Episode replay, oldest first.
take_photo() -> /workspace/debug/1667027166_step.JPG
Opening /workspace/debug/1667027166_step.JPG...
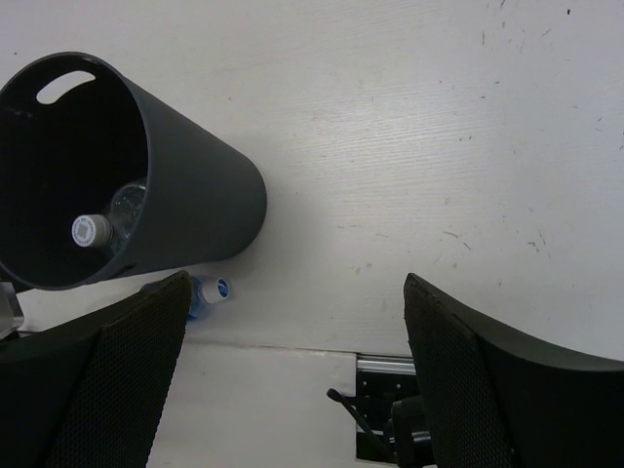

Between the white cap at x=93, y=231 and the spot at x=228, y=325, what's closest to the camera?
Of the white cap at x=93, y=231 and the spot at x=228, y=325, the camera is closer to the white cap at x=93, y=231.

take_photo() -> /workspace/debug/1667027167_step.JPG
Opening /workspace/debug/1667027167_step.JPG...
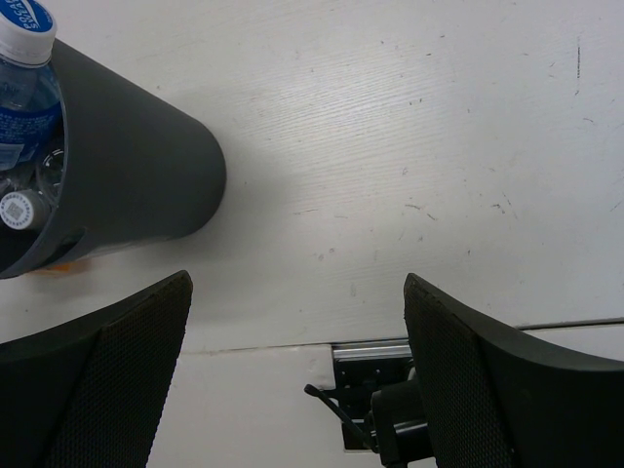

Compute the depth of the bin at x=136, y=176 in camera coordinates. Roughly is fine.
The estimated depth of the bin at x=136, y=176 from the camera is 29 centimeters.

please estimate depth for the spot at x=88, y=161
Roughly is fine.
The spot at x=88, y=161 sits 24 centimeters from the camera.

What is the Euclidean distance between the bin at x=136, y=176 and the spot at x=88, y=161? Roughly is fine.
As the crow flies, the bin at x=136, y=176 to the spot at x=88, y=161 is 5 centimeters.

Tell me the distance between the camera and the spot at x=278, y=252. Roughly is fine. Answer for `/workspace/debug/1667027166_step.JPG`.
The spot at x=278, y=252 appears at a camera distance of 51 centimeters.

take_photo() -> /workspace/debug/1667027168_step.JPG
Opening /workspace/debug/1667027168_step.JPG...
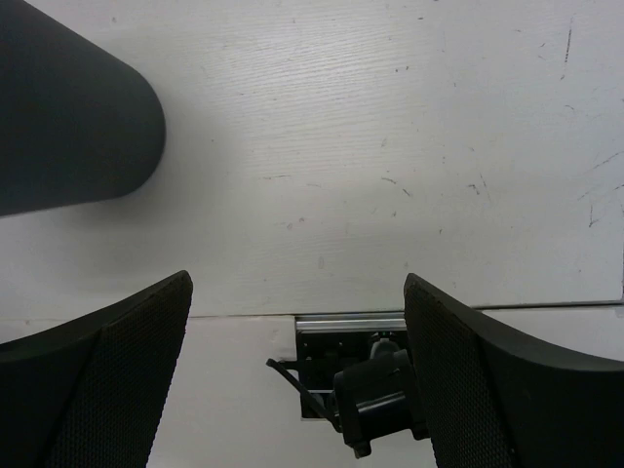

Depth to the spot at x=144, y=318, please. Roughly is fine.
The estimated depth of the spot at x=144, y=318 from the camera is 11 centimeters.

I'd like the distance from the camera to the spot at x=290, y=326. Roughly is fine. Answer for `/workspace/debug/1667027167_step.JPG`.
The camera depth at the spot at x=290, y=326 is 46 centimeters.

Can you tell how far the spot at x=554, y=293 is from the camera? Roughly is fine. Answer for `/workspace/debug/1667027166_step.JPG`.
The z-distance from the camera to the spot at x=554, y=293 is 41 centimeters.

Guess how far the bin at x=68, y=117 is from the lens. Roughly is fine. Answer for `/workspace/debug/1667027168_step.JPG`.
The z-distance from the camera to the bin at x=68, y=117 is 25 centimeters.

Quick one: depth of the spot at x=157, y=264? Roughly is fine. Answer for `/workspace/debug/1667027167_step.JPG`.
The distance between the lens and the spot at x=157, y=264 is 50 centimeters.

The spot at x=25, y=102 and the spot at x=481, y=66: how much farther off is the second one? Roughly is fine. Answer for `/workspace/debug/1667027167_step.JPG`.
Taking the spot at x=25, y=102 as the reference, the spot at x=481, y=66 is farther away by 16 centimeters.

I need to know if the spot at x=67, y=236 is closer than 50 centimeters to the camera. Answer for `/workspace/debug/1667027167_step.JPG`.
Yep

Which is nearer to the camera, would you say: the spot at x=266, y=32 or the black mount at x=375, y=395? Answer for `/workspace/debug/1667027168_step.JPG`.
The spot at x=266, y=32 and the black mount at x=375, y=395 differ in depth, and the closer of them is the black mount at x=375, y=395.

